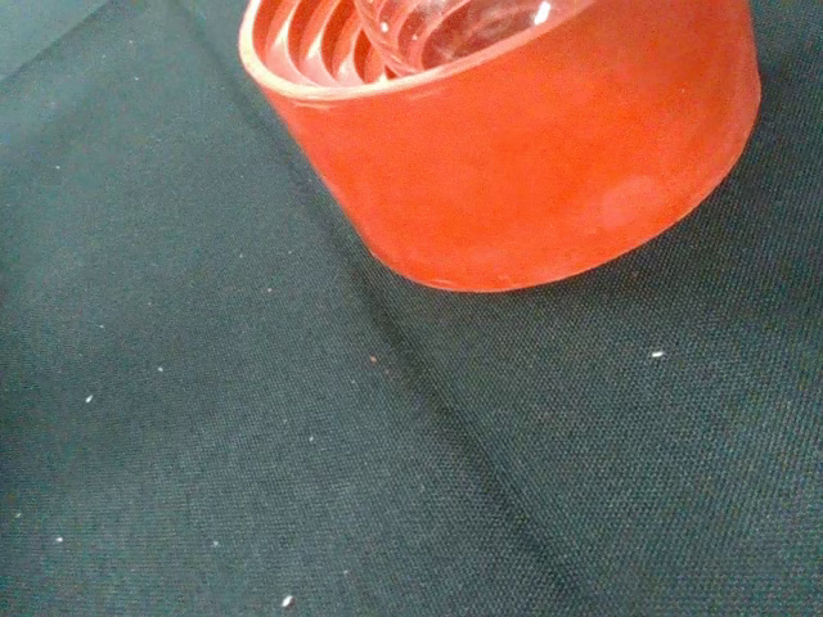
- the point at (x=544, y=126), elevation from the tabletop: 3 cm
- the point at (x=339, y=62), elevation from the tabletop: 3 cm
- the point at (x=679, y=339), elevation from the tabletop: 0 cm
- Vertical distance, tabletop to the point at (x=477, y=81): 5 cm
